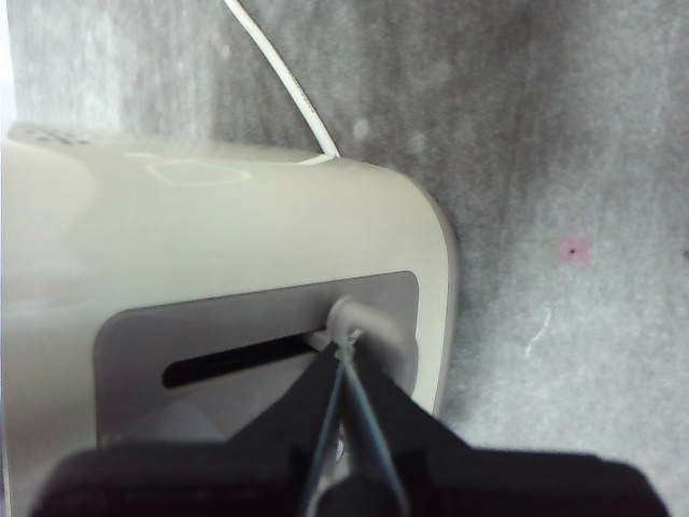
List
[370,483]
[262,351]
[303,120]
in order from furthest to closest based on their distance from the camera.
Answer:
[303,120] → [262,351] → [370,483]

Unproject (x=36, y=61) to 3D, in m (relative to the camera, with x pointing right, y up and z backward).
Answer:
(-0.446, 0.275, -0.682)

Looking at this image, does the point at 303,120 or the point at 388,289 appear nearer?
the point at 388,289

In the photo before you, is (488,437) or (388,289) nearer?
(388,289)

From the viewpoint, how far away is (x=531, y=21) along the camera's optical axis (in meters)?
0.180

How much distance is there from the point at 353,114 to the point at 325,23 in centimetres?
5.3

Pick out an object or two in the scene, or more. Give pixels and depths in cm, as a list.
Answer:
- grey panel [259,362]: 13.0 cm
- button [346,319]: 13.5 cm

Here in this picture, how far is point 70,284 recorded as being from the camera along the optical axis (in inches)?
3.82

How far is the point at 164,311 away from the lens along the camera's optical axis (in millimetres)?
108

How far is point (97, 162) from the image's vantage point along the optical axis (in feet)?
0.379

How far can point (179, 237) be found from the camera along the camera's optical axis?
115 mm

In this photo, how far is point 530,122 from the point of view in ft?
0.600

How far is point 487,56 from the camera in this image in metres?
0.193

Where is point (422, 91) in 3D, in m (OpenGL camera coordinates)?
(0.031, 0.074, -0.216)

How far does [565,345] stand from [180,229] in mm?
143

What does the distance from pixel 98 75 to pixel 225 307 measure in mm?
502

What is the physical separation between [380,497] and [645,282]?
126 mm

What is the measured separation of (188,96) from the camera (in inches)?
15.05
